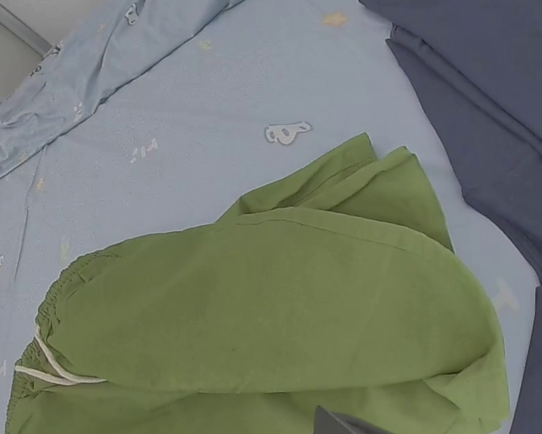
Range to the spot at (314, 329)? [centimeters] It's about 25.2 centimeters away.
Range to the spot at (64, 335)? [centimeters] It's about 28.9 centimeters away.
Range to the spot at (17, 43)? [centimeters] It's about 128.1 centimeters away.
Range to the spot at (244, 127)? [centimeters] It's about 43.4 centimeters away.
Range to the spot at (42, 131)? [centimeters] It's about 67.6 centimeters away.
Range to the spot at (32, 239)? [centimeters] It's about 53.2 centimeters away.
